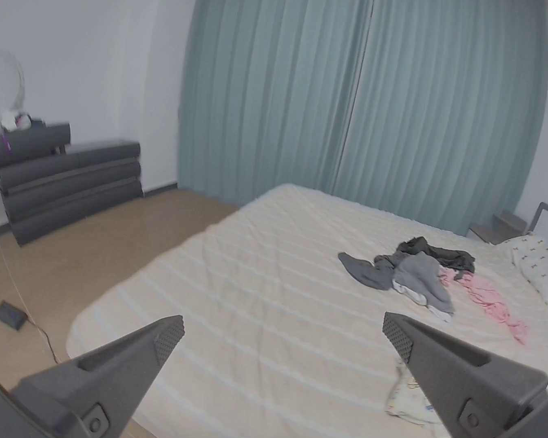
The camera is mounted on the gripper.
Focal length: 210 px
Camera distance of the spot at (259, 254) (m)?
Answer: 0.715 metres
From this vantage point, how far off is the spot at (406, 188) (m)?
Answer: 1.518 metres
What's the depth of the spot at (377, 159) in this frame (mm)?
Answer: 1524 millimetres
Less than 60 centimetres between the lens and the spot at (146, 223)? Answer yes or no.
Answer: no
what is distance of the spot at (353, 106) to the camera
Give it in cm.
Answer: 143.7 centimetres
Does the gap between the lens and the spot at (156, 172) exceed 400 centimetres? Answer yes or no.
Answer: no
